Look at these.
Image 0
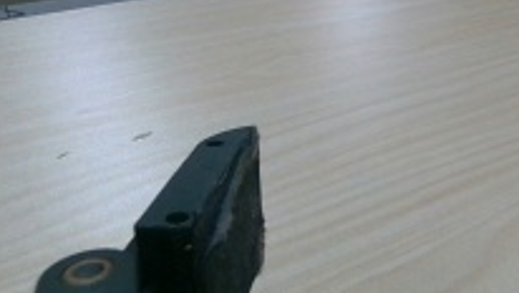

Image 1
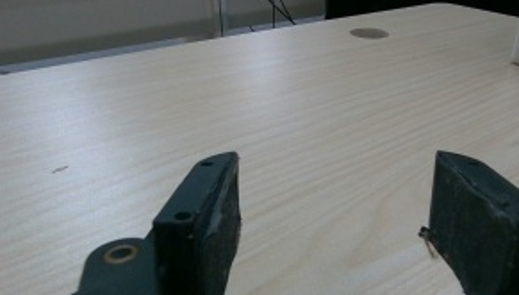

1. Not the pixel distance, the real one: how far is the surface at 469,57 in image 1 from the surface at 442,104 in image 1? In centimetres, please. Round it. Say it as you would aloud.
Thirteen centimetres.
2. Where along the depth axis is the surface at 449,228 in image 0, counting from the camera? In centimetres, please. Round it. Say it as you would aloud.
Nineteen centimetres.
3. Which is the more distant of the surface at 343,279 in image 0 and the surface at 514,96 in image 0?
The surface at 514,96 in image 0.
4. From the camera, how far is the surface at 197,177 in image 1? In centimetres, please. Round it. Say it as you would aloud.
Nine centimetres.
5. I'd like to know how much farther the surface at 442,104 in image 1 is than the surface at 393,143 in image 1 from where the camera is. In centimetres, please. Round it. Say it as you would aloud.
Five centimetres.
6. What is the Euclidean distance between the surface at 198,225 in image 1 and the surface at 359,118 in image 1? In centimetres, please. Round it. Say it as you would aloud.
Twenty-three centimetres.
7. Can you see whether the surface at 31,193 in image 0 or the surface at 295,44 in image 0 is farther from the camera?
The surface at 295,44 in image 0.
